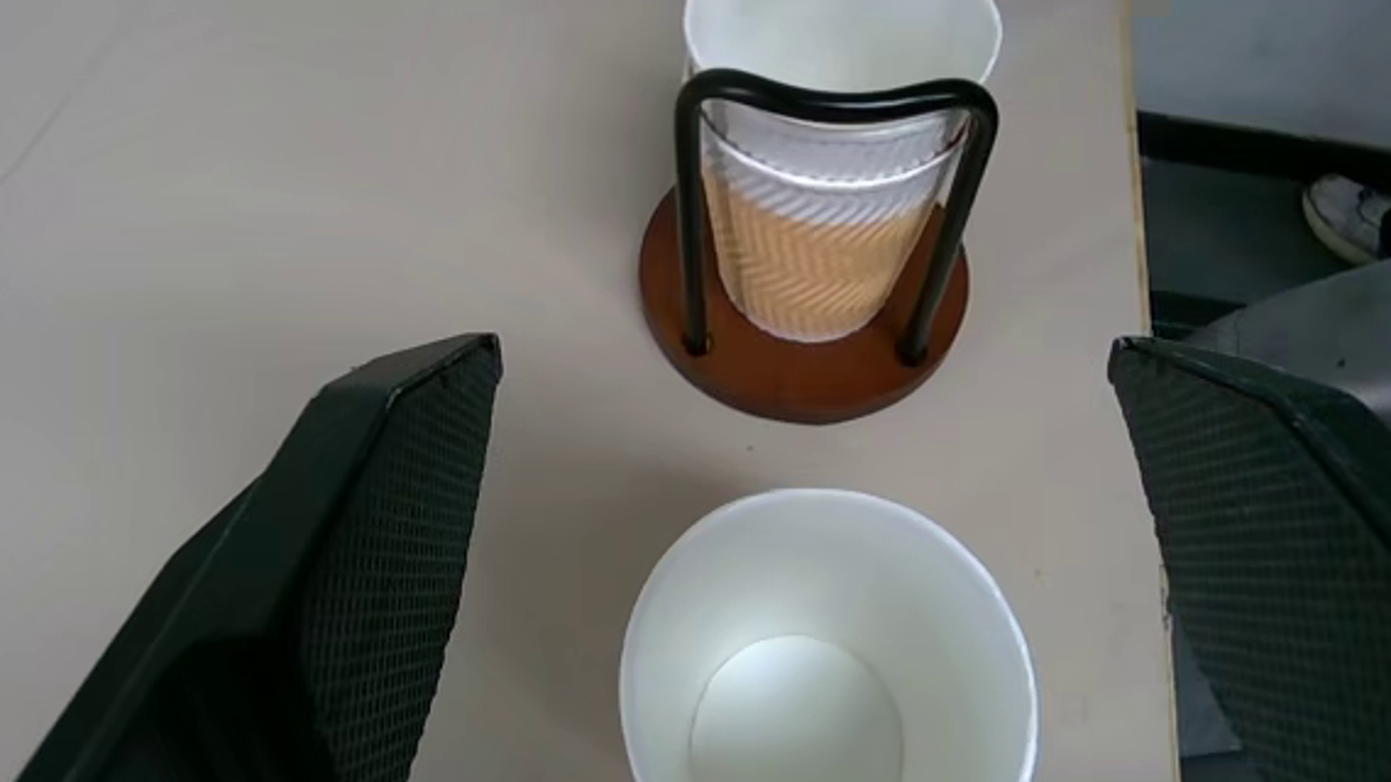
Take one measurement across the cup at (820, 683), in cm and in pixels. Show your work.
True span ≈ 7.6 cm
Endpoints: (622, 683), (1035, 683)
Span in the image = 1035 - 622 = 413 px
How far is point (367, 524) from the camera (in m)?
0.070
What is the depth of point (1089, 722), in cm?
24.8
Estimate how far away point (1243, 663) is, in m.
0.080
